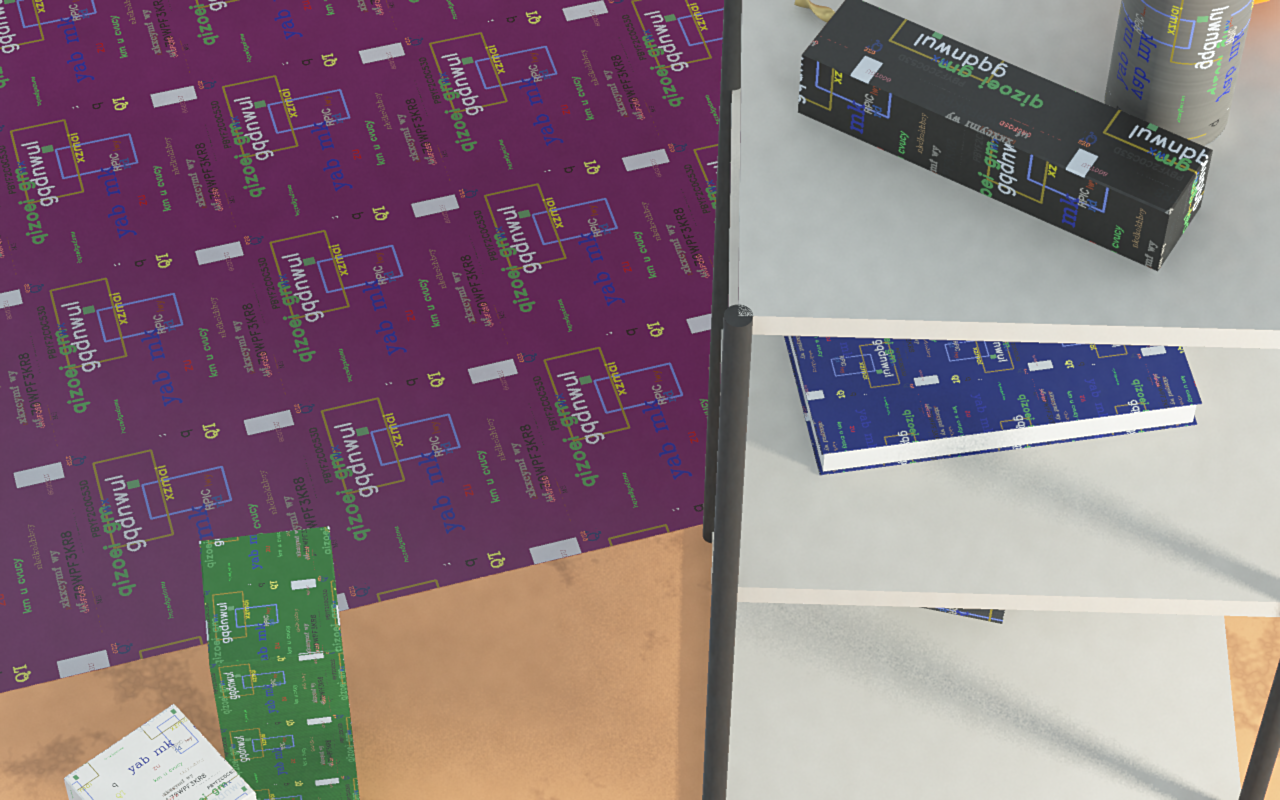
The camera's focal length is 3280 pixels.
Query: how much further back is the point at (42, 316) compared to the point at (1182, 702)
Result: 1.29 m
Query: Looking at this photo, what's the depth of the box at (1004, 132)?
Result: 1.35 m
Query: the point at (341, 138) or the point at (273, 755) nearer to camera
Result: the point at (273, 755)
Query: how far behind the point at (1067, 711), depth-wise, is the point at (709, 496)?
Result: 0.28 m
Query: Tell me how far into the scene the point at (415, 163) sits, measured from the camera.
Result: 3.08 m
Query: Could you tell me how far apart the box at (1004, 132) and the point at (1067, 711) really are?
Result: 0.43 m
